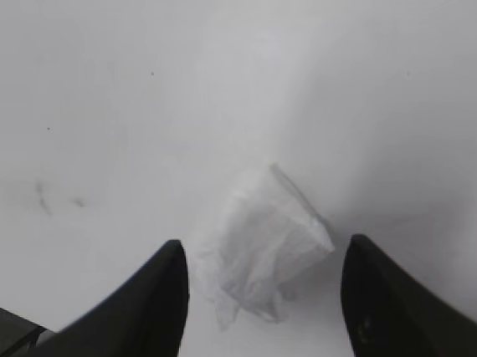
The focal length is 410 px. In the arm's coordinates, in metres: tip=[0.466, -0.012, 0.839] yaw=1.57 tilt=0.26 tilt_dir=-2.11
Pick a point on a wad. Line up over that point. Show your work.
Wad: at (264, 246)
Where the gripper would land: (293, 205)
Gap right in the image ≈ -0.012 m
Gap up in the image ≈ -0.019 m
Image right, in the arm's axes = (cos(yaw), sin(yaw)) = (cos(1.57), sin(1.57)) = (0.001, 1.000)
Image up, in the arm's axes = (-sin(yaw), cos(yaw)) = (-1.000, 0.001)
Move = gap right × image right + gap up × image up = -0.012 × (0.001, 1.000) + (-0.019) × (-1.000, 0.001) = (0.019, -0.012) m
Goal = tip + move = (0.466, -0.012) + (0.019, -0.012) = (0.485, -0.024) m
Length of the move = √(0.019² + (-0.012)²) = 0.022 m
Lined up to begin with (within 0.02 m)? 0.022 ≥ 0.02, so no
